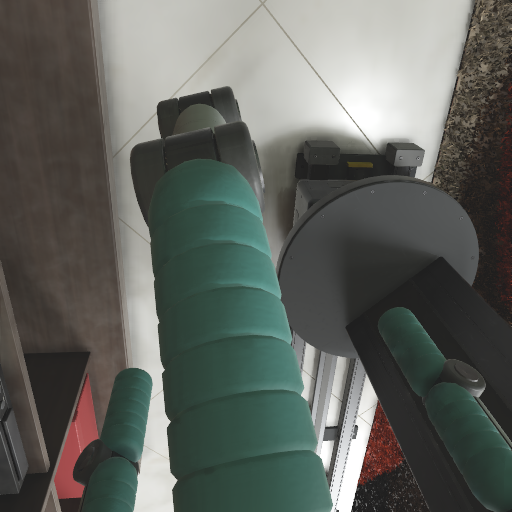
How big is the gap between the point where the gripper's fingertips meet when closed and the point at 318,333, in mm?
870

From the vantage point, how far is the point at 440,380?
0.159m

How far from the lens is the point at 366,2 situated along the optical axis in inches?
36.96

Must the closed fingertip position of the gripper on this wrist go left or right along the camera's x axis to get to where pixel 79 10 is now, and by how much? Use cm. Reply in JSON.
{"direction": "left", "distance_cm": 31.6}

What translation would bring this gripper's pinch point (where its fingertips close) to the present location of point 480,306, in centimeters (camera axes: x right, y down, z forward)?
(40.0, 7.5, 63.4)

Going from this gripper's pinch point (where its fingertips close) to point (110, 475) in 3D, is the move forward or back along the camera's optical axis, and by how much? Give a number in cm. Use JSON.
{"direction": "back", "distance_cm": 2.8}

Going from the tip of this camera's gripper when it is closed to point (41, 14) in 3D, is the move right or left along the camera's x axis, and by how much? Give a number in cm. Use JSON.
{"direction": "left", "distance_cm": 38.3}

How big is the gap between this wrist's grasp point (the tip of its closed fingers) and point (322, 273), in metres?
0.782

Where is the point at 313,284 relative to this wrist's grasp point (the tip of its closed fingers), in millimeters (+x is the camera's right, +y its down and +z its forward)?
(123, 46, 780)

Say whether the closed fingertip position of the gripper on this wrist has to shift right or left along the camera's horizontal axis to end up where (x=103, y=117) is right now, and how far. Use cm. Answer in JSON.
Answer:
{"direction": "left", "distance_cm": 30.7}

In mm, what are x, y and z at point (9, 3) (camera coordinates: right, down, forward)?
(-436, -447, 809)

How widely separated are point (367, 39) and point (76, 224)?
0.749 meters

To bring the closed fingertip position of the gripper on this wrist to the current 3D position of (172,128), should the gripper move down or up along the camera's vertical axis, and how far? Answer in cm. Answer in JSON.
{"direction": "up", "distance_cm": 4.2}

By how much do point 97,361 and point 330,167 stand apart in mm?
780

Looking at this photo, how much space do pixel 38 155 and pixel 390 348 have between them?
0.940 meters

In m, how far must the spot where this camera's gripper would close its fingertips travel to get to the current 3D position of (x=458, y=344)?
0.721

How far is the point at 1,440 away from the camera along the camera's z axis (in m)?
0.748

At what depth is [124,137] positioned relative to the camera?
1.013m

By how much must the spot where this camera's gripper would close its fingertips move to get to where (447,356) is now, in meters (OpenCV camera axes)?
(0.333, 0.159, 0.613)

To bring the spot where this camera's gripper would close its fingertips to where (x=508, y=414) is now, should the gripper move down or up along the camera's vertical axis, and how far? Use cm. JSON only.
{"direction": "down", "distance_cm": 21.4}
